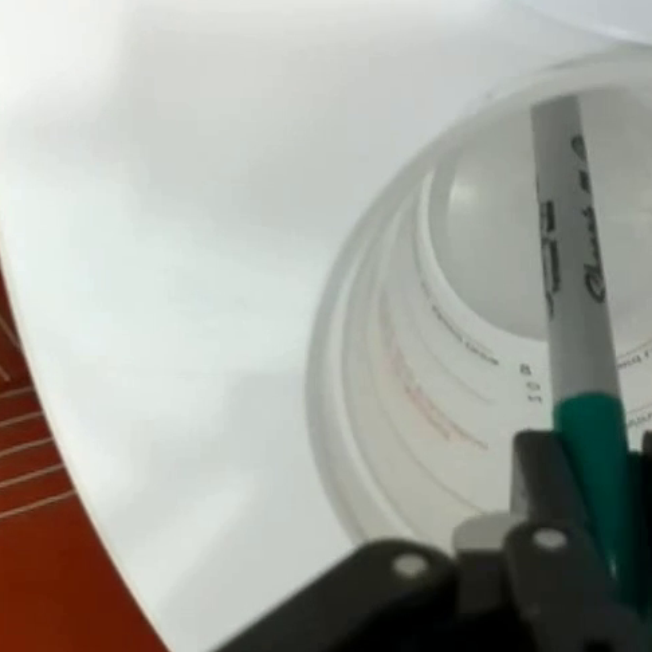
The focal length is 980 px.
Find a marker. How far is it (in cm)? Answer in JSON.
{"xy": [576, 289], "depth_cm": 18.2}
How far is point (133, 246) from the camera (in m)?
0.256
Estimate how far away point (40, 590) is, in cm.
64.4
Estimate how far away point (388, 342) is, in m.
0.233
